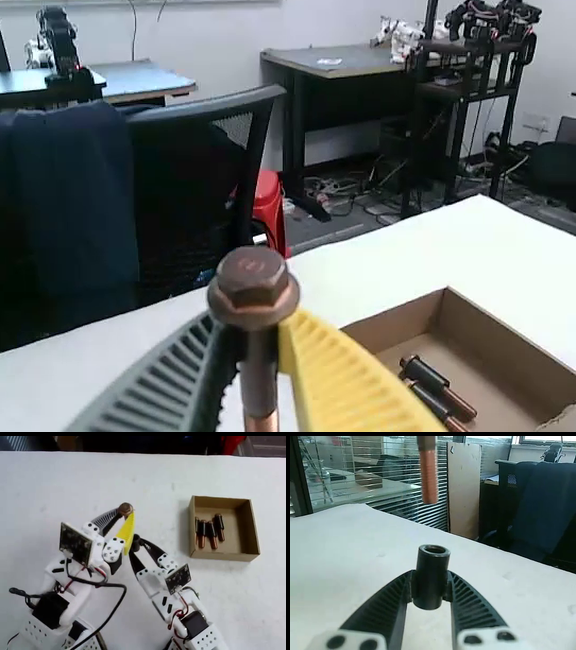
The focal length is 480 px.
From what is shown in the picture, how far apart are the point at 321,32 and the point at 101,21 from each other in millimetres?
1211

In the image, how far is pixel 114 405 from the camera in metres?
0.08

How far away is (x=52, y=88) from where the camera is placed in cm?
122.7

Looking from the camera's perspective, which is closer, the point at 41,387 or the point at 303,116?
the point at 41,387

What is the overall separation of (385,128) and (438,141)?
0.35 metres

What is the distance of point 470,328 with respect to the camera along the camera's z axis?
472mm

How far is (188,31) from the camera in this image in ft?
7.92

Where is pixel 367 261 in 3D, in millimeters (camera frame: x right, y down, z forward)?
(105, 61, 638)

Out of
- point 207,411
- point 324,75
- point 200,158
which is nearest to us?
point 207,411

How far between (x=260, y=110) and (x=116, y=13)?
6.131ft

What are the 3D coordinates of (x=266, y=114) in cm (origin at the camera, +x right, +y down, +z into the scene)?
(-3.3, -15.2, 72.0)

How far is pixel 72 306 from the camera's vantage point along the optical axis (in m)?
0.56

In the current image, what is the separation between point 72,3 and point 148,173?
1931mm

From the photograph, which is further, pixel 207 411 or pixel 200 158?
pixel 200 158

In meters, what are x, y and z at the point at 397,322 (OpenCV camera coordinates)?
(0.107, 0.103, 0.468)

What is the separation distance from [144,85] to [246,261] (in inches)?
63.81

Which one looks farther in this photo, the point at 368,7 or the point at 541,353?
the point at 368,7

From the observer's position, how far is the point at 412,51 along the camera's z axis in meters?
2.44

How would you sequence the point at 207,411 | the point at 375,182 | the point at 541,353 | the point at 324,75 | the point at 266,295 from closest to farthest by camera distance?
the point at 207,411 → the point at 266,295 → the point at 541,353 → the point at 324,75 → the point at 375,182

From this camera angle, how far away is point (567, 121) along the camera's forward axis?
8.349 feet

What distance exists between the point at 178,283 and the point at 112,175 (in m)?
0.30

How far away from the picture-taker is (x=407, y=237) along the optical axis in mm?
694

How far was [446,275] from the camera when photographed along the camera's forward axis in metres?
0.61
